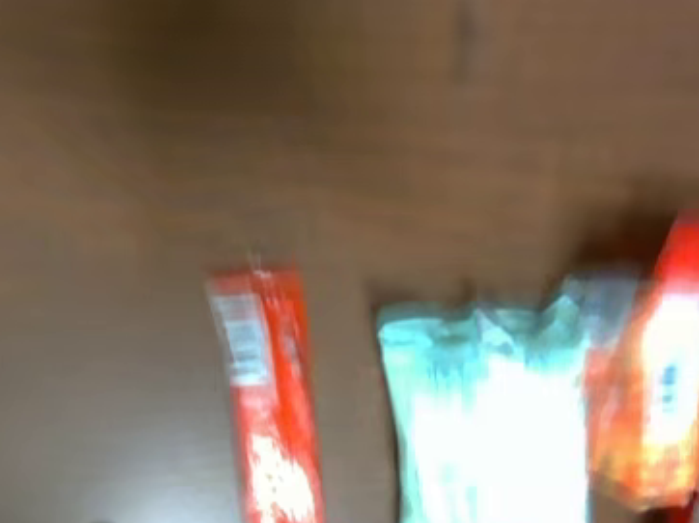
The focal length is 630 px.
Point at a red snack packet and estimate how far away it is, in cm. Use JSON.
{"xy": [255, 298], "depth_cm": 24.2}
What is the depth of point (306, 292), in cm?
24.6
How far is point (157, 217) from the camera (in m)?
0.233
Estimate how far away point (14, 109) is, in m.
0.220
